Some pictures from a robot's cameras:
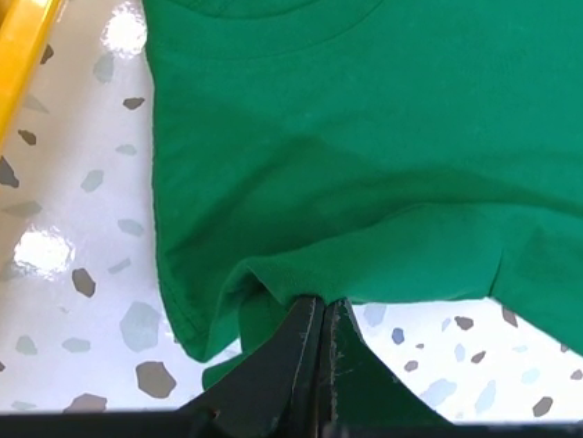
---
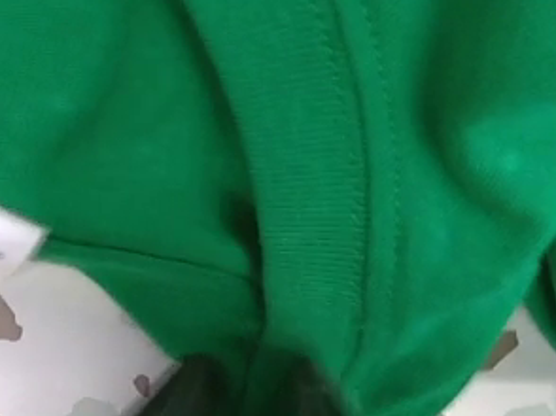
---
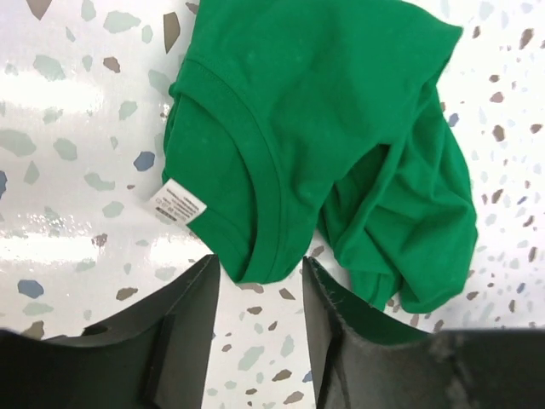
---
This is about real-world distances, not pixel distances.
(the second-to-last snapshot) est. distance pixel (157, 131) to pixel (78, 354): 2.1 inches
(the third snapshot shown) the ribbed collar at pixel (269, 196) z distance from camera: 9.5 inches
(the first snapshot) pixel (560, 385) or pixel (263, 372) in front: pixel (263, 372)
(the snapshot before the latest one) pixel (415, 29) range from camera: 3.8 inches
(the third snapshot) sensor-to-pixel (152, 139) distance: 9.2 inches
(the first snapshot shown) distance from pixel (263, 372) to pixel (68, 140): 7.4 inches
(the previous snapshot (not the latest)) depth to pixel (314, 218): 4.5 inches
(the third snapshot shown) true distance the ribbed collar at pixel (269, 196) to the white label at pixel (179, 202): 2.5 inches
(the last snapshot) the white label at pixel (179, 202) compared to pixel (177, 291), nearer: pixel (177, 291)
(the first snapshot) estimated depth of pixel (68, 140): 9.6 inches
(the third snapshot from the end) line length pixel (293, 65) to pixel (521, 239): 6.3 inches
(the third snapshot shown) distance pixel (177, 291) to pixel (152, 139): 6.4 inches
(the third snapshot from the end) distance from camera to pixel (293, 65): 10.3 inches
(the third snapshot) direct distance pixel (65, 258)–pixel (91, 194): 1.9 inches
